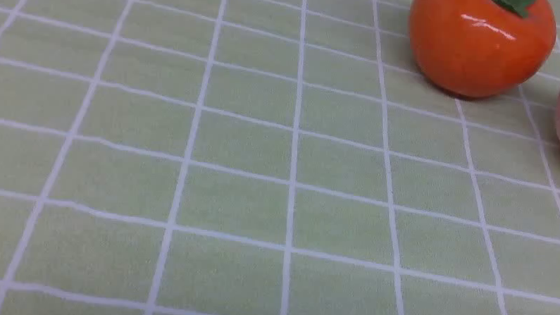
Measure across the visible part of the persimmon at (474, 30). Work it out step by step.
Actual size ≈ 8.0 cm
Endpoints: (408, 30), (556, 30)
Apparent size = 556 - 408 = 148 px
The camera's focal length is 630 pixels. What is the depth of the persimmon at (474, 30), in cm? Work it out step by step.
Distance from the camera = focal length × actual size / apparent size = 630 × 8.0 / 148 = 34.1 cm
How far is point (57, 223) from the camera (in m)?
0.224
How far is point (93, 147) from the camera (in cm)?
25.4
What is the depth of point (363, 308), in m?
0.240
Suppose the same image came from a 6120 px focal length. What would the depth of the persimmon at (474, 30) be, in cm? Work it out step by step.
Distance from the camera = focal length × actual size / apparent size = 6120 × 8.0 / 148 = 330.8 cm
